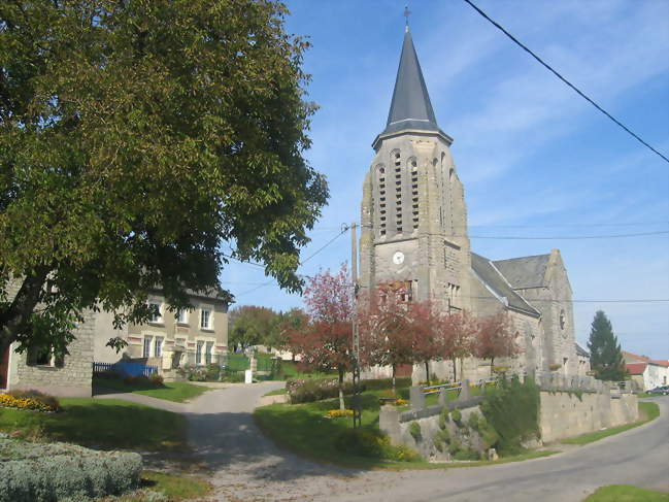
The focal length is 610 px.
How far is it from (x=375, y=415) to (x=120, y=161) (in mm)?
17774

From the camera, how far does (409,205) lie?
44276mm

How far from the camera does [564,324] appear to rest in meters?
58.4

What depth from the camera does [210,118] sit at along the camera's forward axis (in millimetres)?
10900

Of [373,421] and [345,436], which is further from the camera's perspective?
[373,421]

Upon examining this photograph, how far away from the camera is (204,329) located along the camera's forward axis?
45509 millimetres

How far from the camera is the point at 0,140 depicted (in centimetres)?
1004

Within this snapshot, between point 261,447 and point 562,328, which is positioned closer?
point 261,447

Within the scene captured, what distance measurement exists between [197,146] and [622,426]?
37291mm

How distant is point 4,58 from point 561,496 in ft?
47.2

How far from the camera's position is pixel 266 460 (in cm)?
1691

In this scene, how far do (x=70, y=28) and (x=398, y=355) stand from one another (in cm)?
2188

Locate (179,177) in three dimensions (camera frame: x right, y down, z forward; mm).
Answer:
(-2684, -1270, 10518)

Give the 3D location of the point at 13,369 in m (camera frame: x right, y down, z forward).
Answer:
(-12.78, 4.72, 24.15)

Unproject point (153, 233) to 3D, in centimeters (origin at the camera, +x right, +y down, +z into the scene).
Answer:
(-380, -37, 1270)

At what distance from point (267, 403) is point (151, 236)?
19.2 m

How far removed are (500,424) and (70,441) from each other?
18884 mm

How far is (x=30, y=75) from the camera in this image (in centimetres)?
1149

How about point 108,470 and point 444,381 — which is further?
point 444,381

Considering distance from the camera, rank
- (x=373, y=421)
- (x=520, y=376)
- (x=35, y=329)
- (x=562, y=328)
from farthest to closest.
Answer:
(x=562, y=328) → (x=520, y=376) → (x=373, y=421) → (x=35, y=329)

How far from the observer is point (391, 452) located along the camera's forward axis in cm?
1944

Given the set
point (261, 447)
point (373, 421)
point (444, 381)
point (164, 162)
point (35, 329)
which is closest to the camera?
point (164, 162)

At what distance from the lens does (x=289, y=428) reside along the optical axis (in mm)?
22330
